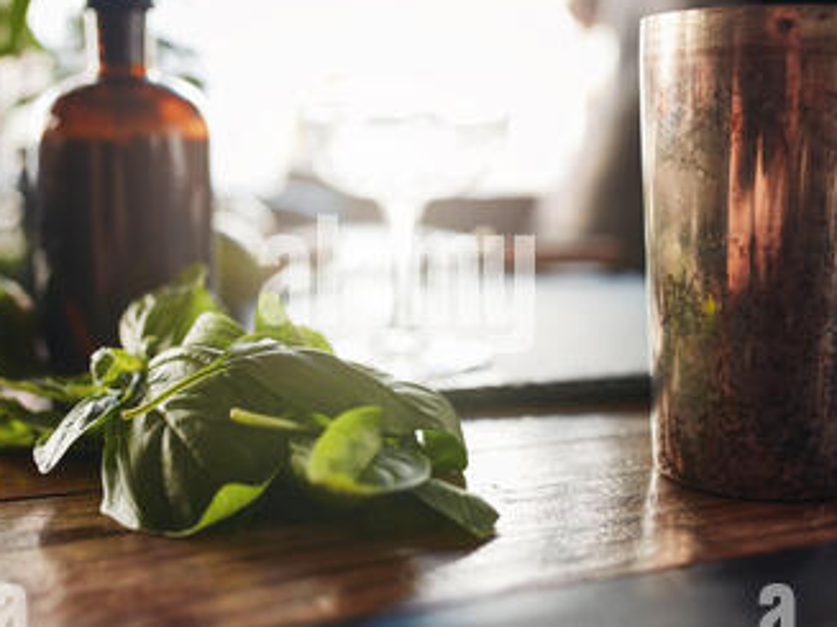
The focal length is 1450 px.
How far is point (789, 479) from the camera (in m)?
0.488
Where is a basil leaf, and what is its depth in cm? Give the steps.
Position in the image: (190, 456)
Edges: (103, 510), (280, 403)
Size in pixels = √((280 − 103)² + (510 − 403)²) = 207 px
Physical size ≈ 6.5 cm
Depth = focal length × physical size ÷ size in pixels = 1450 × 6.5 ÷ 207 = 45.5 cm
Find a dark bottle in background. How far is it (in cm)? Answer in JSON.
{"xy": [113, 185], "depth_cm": 66.1}
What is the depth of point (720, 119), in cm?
47.2
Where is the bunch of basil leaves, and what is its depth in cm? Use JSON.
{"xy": [213, 418], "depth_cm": 45.2}
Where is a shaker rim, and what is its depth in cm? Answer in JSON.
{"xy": [776, 24], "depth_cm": 45.9}
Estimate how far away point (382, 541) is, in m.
0.454
